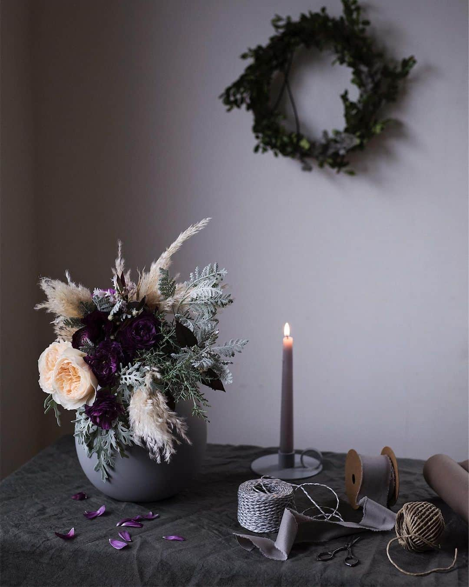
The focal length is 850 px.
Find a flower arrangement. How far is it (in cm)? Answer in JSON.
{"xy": [136, 355], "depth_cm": 130.2}
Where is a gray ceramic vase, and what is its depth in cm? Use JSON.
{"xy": [149, 471], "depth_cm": 131.3}
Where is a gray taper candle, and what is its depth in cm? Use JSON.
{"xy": [286, 402], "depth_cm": 148.7}
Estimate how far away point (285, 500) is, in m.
1.255
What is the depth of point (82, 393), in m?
1.251
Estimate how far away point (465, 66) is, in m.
1.999
